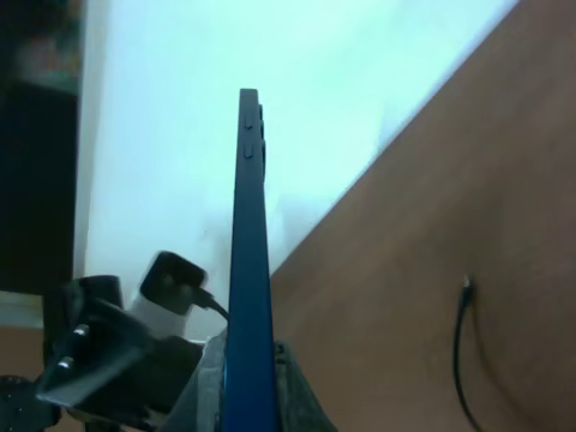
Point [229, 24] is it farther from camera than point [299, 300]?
No.
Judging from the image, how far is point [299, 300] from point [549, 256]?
Approximately 41.3 cm.
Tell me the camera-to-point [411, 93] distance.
Approximately 47.9 cm.
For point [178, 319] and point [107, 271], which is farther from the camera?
Point [107, 271].
